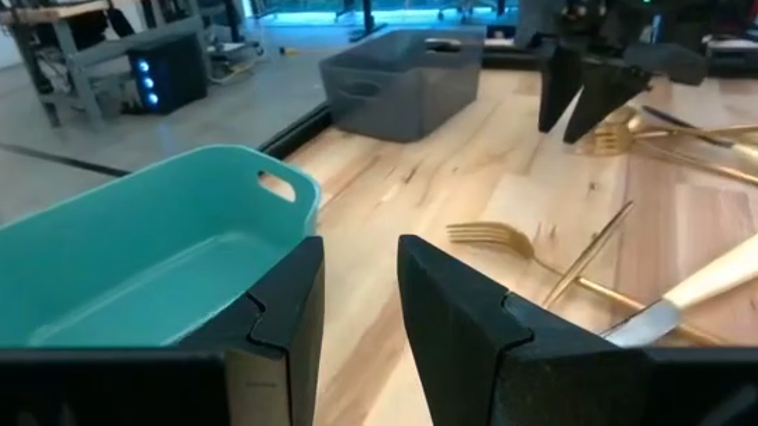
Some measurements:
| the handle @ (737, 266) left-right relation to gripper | Right |
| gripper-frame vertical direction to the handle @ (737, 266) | Down |
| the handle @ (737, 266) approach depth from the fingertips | 14.0 cm |
